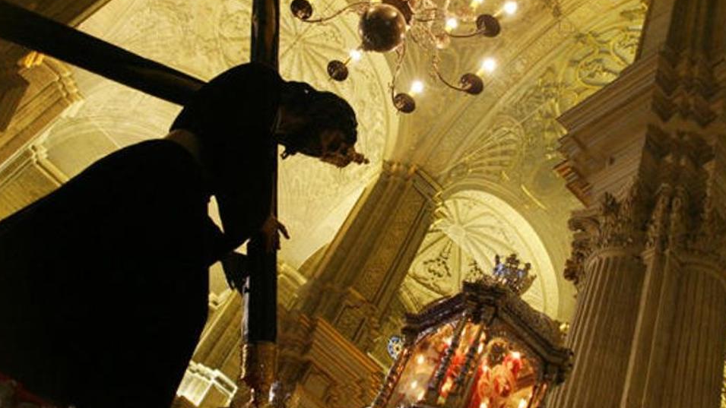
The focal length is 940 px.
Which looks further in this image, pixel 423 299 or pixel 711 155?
pixel 423 299

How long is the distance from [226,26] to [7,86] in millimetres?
6136

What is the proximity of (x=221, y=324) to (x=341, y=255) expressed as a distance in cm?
316

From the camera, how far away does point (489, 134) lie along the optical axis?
12757 millimetres

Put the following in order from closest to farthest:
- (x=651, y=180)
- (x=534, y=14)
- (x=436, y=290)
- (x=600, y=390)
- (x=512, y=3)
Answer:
(x=600, y=390) → (x=651, y=180) → (x=512, y=3) → (x=534, y=14) → (x=436, y=290)

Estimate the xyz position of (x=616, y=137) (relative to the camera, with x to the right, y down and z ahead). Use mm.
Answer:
(1989, -520, 7350)

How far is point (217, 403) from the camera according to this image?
12835 millimetres

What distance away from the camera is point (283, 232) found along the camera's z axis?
6.34 feet

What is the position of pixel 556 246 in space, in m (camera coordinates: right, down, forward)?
(2.88, 0.63, 13.92)

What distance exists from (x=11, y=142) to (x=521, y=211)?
23.1 feet

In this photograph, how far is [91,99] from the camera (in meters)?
14.1

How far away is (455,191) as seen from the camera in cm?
1295

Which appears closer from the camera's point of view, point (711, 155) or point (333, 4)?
point (711, 155)

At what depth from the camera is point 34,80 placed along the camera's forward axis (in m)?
11.1

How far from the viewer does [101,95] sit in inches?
561

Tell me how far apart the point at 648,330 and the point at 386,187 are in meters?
6.12

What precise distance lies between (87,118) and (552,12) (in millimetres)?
7346

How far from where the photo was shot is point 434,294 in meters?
15.5

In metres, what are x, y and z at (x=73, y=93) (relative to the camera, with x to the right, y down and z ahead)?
(-3.54, -1.35, 11.53)

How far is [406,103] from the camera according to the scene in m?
8.38

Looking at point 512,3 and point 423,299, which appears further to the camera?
point 423,299

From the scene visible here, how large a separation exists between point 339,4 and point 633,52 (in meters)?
3.82

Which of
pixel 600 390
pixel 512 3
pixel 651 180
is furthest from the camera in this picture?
pixel 512 3
